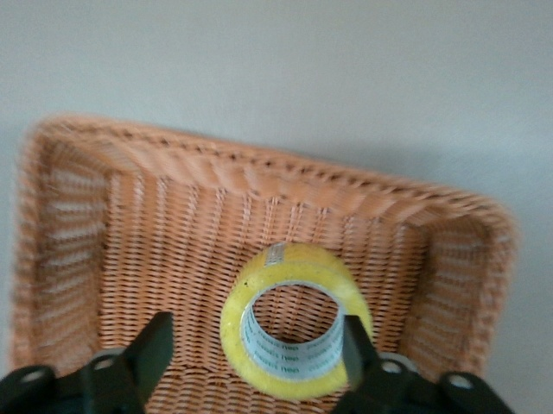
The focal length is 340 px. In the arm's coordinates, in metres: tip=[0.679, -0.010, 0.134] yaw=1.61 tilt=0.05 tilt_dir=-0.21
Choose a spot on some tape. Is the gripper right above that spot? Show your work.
Tape: at (297, 261)
Where the gripper would land: (266, 283)
Offset right in the image ≈ 0.023 m
Offset up in the image ≈ 0.015 m
Image right, in the arm's axes = (cos(yaw), sin(yaw)) = (cos(1.61), sin(1.61)) = (-0.039, 0.999)
Image up, in the arm's axes = (-sin(yaw), cos(yaw)) = (-0.999, -0.039)
Move = offset right * image right + offset up * image up = 0.023 * (-0.039, 0.999) + 0.015 * (-0.999, -0.039) = (-0.016, 0.022) m
New position = tip + move = (0.679, -0.010) + (-0.016, 0.022) = (0.663, 0.012) m
Distance to move = sqrt((-0.016)^2 + 0.022^2) = 0.027 m
Lined up (within 0.02 m)? 0.027 >= 0.02, so no
